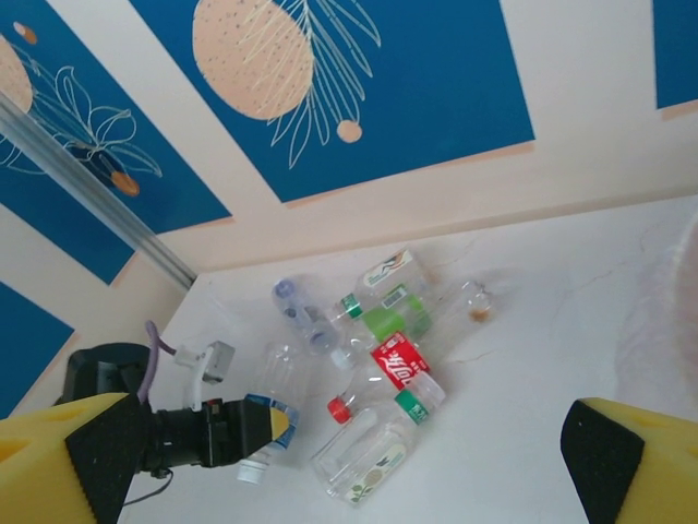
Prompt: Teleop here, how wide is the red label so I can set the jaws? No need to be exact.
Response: 4 cm

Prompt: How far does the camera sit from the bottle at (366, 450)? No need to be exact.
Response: 44 cm

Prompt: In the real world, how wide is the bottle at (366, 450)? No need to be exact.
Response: 7 cm

